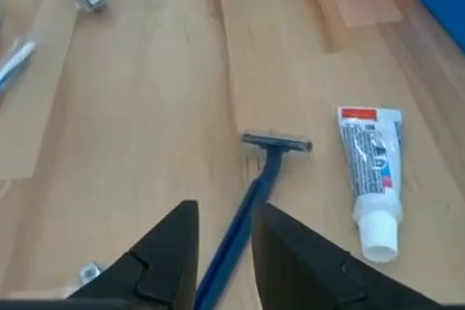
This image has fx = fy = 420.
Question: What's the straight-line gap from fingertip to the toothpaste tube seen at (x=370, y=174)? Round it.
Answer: 13 centimeters

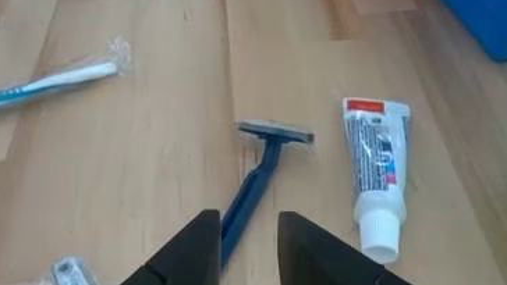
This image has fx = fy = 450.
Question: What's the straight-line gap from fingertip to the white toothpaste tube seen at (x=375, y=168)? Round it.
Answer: 13 centimeters

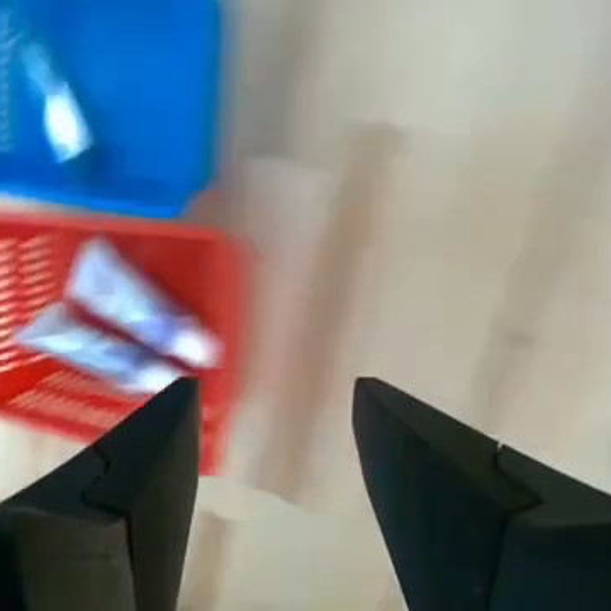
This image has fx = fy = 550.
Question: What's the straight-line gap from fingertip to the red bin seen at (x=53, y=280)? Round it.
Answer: 24 centimeters

